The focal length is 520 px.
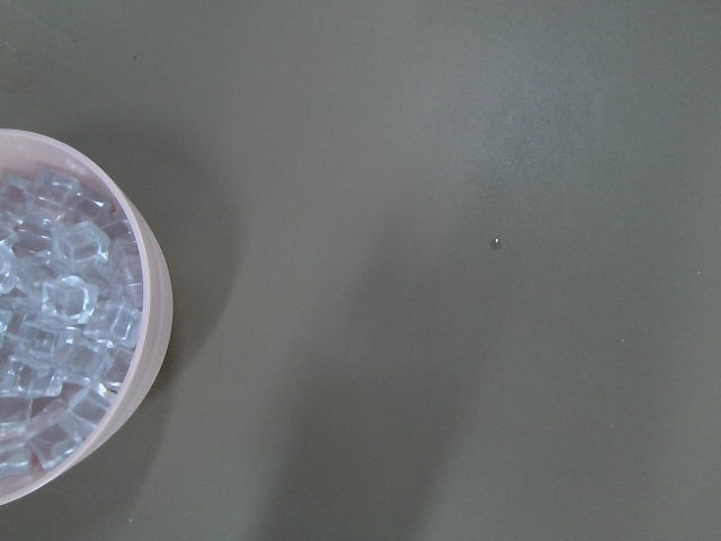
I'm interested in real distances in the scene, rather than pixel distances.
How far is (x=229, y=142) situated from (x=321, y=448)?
0.732 ft

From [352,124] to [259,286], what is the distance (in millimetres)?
132

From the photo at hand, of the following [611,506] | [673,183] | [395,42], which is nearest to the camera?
[611,506]

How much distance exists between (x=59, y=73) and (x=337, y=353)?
309mm

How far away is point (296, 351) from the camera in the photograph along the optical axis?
1.140ft

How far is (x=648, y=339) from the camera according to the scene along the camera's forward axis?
324 mm

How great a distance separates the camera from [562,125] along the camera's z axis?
0.35 metres

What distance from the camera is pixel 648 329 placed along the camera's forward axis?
32.5cm

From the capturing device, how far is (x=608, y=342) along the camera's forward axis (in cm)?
32.7

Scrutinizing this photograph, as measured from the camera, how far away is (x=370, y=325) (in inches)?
13.58

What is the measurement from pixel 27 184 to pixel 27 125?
0.354ft

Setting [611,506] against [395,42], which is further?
[395,42]

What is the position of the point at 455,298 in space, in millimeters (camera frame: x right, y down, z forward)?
(62, 19, 342)

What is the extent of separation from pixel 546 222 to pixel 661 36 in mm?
155

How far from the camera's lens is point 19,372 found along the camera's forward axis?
0.977 ft

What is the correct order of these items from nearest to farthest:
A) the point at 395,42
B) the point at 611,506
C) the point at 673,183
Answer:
the point at 611,506 → the point at 673,183 → the point at 395,42

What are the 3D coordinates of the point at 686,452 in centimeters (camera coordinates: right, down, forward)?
(19.4, 11.0, 31.1)

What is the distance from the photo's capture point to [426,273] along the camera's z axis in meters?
0.35

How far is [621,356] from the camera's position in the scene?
0.32 meters

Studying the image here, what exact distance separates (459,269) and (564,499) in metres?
0.15

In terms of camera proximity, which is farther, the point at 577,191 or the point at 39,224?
the point at 577,191

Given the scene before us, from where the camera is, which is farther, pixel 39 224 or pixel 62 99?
pixel 62 99

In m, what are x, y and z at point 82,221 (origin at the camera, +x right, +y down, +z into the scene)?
(-0.171, -0.029, 0.318)
